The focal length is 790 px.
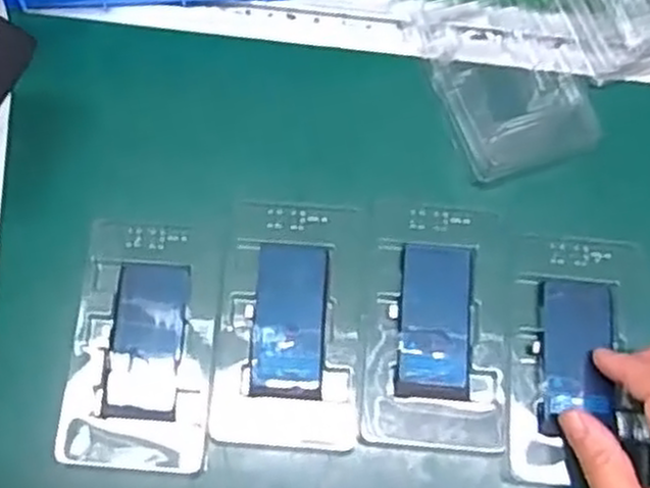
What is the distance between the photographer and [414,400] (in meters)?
0.403

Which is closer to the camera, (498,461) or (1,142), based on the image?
(498,461)

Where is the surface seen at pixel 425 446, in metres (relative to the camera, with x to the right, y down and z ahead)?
(0.049, 0.100, 0.397)

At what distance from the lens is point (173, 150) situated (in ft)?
1.408

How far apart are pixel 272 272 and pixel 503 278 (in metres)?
0.121

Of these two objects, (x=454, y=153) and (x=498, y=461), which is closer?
(x=498, y=461)

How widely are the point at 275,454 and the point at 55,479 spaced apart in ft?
0.350

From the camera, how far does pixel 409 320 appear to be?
0.413m

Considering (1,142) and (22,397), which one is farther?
(1,142)

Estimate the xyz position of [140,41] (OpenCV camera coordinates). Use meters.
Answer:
(-0.109, -0.120, 0.458)

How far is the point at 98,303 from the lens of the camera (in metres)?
0.403

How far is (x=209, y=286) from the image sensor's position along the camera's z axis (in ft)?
1.344

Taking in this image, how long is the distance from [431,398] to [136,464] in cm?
15.0

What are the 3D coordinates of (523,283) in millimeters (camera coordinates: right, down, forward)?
(104, 20, 422)

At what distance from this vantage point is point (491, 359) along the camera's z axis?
410 mm

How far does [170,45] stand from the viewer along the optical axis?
45.6 cm

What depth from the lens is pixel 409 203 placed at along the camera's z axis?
42.6 cm

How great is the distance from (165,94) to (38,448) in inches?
7.90

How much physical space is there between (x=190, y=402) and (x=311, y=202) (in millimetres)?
122

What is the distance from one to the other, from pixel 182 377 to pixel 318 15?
235 millimetres

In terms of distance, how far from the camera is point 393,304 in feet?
1.360
